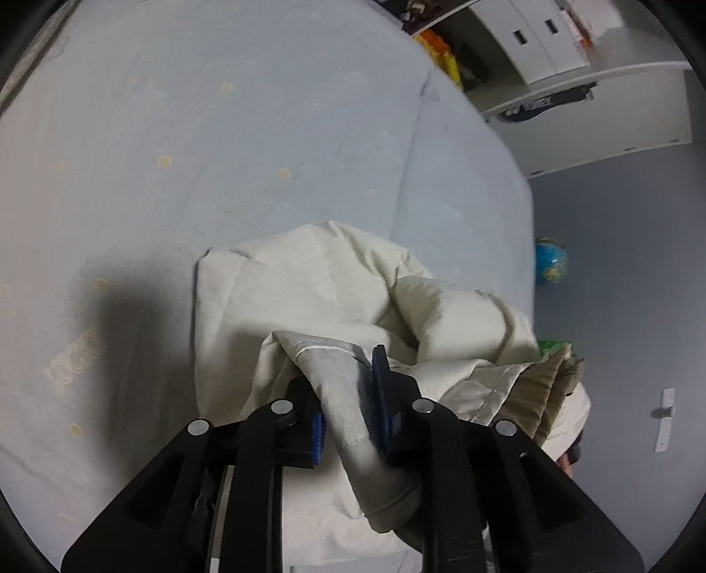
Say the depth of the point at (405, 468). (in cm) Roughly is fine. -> 7 centimetres
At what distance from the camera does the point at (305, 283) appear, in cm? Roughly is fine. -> 19 centimetres
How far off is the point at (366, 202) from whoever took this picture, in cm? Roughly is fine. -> 28 centimetres
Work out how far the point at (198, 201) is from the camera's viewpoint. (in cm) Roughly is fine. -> 17 centimetres
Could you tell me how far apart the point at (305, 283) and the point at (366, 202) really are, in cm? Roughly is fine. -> 13 centimetres
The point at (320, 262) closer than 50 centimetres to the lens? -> Yes
